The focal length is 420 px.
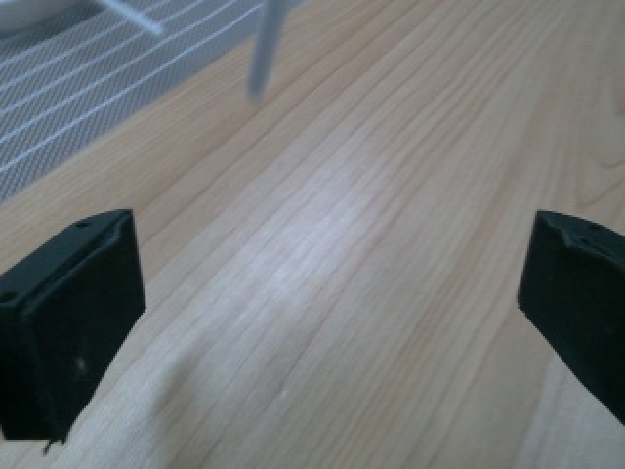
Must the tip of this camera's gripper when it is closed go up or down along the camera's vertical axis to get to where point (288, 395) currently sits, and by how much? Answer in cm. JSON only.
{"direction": "down", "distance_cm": 4.0}

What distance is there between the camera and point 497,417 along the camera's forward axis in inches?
4.91

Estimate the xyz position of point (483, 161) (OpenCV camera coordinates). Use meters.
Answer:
(0.071, -0.031, 0.178)

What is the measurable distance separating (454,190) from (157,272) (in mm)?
115

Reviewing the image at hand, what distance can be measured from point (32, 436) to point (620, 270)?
9.5 centimetres

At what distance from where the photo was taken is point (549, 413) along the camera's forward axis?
0.127m

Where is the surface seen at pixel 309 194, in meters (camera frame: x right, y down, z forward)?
(-0.001, -0.015, 0.160)

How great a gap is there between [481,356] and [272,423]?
0.068 metres

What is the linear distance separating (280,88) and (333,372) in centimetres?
12.5

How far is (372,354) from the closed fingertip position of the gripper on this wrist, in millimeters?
37

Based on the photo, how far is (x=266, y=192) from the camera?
0.518ft

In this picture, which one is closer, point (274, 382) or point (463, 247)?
point (274, 382)

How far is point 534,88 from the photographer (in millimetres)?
208

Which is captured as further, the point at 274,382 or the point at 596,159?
the point at 596,159

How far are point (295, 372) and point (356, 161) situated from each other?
0.285 ft

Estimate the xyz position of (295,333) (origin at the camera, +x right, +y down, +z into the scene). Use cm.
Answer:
(-0.5, 3.1, 13.1)

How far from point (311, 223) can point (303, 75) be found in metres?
0.082

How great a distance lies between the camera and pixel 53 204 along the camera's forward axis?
0.476 feet

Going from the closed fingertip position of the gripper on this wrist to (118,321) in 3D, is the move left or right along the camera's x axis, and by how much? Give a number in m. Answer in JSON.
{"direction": "left", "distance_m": 0.044}

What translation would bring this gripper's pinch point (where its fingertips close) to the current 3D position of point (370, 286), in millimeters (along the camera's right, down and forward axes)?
(11, 11, 30)

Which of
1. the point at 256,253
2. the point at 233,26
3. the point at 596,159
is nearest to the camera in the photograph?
the point at 256,253

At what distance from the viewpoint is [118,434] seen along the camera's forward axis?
11.1 cm

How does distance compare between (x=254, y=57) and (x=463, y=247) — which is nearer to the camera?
(x=463, y=247)

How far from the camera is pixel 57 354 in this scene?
0.061 m

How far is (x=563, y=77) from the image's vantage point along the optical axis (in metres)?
0.215

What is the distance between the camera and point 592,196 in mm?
175

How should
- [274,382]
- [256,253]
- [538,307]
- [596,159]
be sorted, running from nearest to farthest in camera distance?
[538,307] → [274,382] → [256,253] → [596,159]
